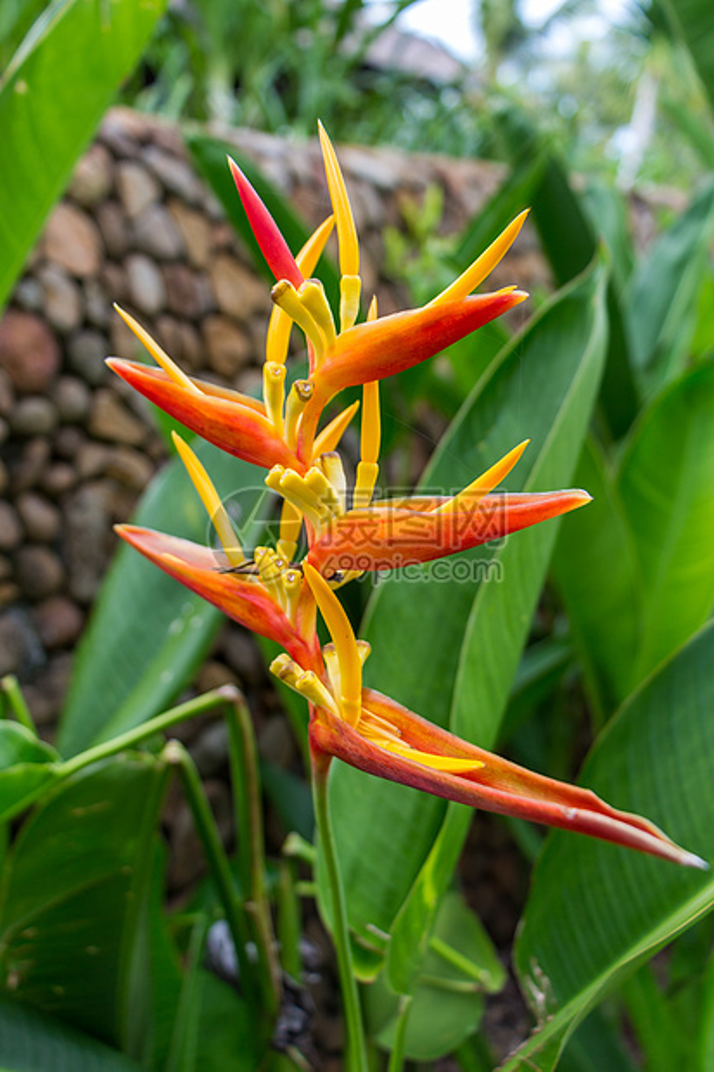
Between the banana-like leaf at <467, 606> and the yellow flower tip at <339, 642>, the one that comes first in depth is the yellow flower tip.
Measured end to end, the yellow flower tip at <339, 642> is approximately 6.1 centimeters.
The direct distance between the banana-like leaf at <467, 606> and the yellow flower tip at <339, 642> works out to 25.2 centimeters.
